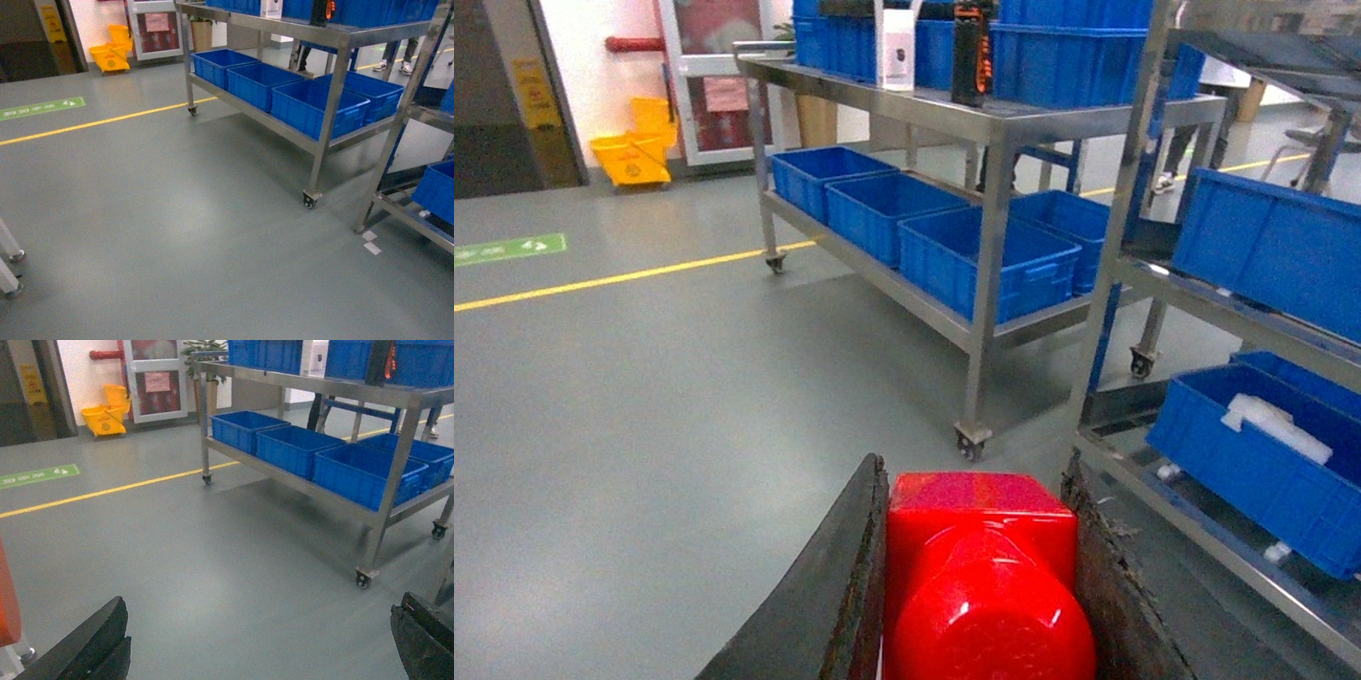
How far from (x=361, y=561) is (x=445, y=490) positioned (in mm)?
565

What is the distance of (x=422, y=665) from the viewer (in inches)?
3.34

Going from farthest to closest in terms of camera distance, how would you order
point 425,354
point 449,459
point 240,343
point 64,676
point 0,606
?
1. point 240,343
2. point 449,459
3. point 425,354
4. point 0,606
5. point 64,676

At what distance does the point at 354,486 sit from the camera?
1523mm

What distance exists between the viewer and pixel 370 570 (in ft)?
4.967

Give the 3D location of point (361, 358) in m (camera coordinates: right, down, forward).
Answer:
(0.607, -0.688, 1.497)

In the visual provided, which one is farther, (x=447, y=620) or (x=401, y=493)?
(x=401, y=493)

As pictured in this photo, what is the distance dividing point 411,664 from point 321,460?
5.369 ft

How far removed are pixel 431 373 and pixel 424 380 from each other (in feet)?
0.113

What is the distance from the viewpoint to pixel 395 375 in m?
1.472

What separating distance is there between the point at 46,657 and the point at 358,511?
5.087 ft

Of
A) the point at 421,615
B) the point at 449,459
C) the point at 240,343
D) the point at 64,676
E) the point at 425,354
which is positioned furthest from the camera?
the point at 240,343

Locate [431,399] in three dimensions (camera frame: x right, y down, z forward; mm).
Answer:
(747, -402, 1193)

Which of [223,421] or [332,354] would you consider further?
[223,421]

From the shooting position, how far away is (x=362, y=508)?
58.04 inches

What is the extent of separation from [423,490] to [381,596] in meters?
0.587

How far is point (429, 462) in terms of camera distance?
1.562m

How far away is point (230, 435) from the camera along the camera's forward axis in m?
2.246

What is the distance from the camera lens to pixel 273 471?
1.915 m

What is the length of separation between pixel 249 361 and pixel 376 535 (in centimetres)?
134.5

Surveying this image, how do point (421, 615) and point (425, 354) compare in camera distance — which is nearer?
point (421, 615)

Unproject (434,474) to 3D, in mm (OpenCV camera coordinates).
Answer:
(1039, -181, 1621)

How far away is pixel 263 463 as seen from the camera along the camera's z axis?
1.995 meters
